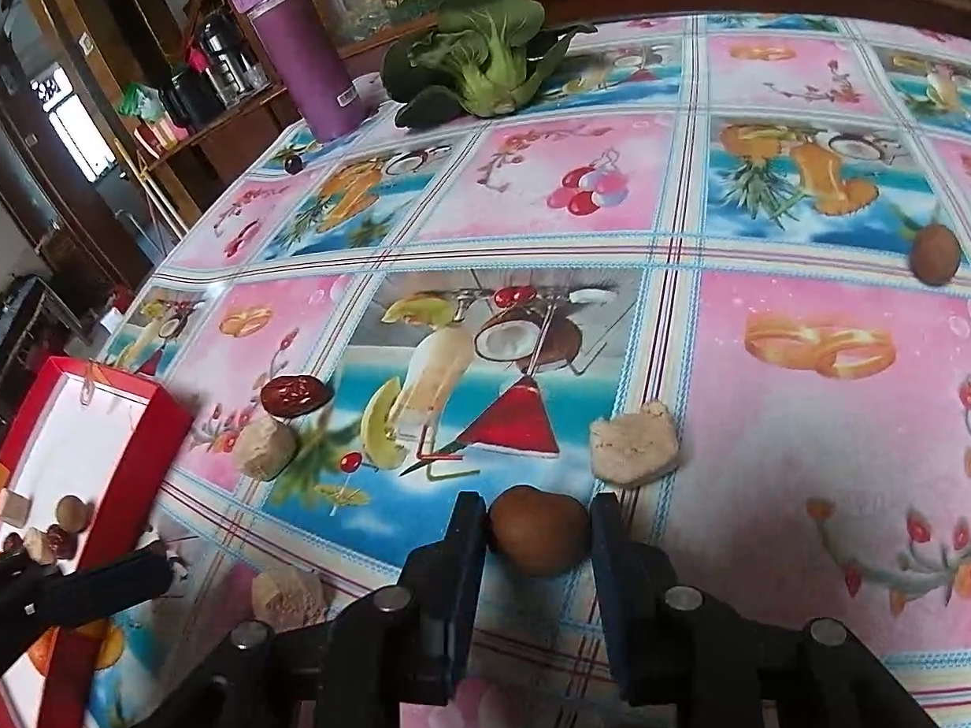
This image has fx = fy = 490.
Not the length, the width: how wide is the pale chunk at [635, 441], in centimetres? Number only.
2.5
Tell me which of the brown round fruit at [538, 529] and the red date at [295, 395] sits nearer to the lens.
brown round fruit
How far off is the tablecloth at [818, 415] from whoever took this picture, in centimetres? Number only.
12.7
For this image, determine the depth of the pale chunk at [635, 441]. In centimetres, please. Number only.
12.6
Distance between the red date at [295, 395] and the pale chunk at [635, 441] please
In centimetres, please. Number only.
13.5
